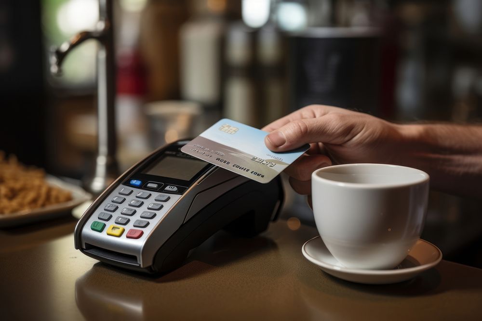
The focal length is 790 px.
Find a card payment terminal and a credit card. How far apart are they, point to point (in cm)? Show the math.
Card payment terminal: pixel (172, 211), depth ≈ 59.9 cm
Credit card: pixel (240, 151), depth ≈ 63.3 cm
Difference in the image plane ≈ 6.9 cm
Depth difference = 63.3 - 59.9 = 3.4 cm
Straight-line distance = √(difference in the image plane² + depth difference²) = √(6.9² + 3.4²) = 7.7 cm
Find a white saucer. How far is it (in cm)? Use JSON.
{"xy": [373, 276], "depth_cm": 55.7}
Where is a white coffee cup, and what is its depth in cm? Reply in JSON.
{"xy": [369, 211], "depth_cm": 55.0}
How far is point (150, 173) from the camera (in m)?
0.65
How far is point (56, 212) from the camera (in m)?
0.74
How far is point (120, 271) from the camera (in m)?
0.61
